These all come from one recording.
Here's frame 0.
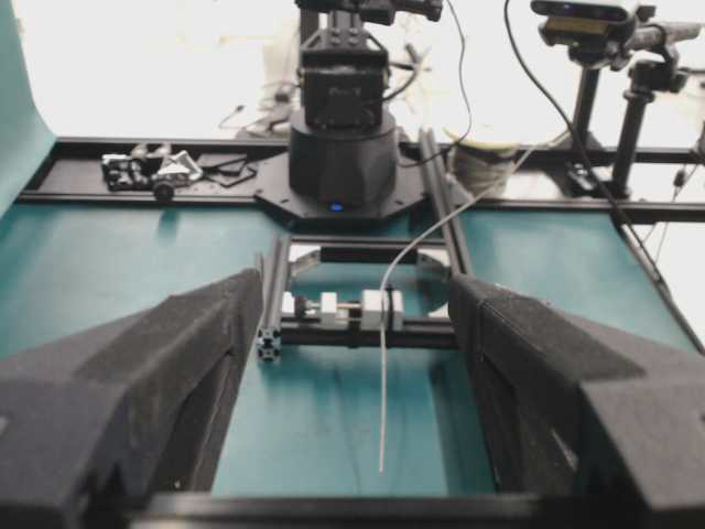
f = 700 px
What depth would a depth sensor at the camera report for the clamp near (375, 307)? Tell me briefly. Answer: I'd estimate 56.2 centimeters.
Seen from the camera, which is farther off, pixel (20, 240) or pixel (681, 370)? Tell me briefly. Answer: Probably pixel (20, 240).
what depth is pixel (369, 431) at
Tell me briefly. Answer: Its depth is about 51.4 centimeters.
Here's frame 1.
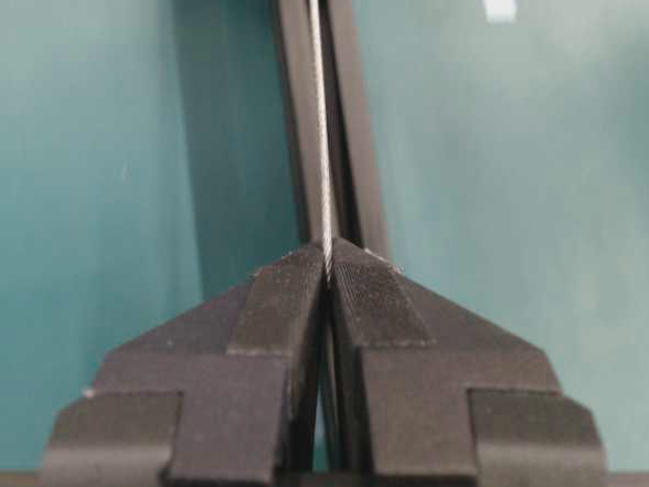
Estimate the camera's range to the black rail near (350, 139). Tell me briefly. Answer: The depth is 17.6 centimeters.
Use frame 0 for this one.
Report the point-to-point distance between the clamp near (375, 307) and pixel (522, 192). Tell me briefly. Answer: My estimate is 37.4 centimeters.
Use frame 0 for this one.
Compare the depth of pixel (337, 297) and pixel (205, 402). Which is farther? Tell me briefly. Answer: Pixel (337, 297) is the more distant one.
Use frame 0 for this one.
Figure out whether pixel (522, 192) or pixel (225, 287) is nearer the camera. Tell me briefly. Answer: Pretty sure it's pixel (225, 287).
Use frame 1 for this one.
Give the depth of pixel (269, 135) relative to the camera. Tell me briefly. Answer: Looks like 21.0 centimeters.
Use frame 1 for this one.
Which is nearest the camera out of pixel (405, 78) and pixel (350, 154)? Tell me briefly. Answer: That would be pixel (350, 154).
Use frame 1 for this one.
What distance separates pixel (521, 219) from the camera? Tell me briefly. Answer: Around 21.8 centimeters.
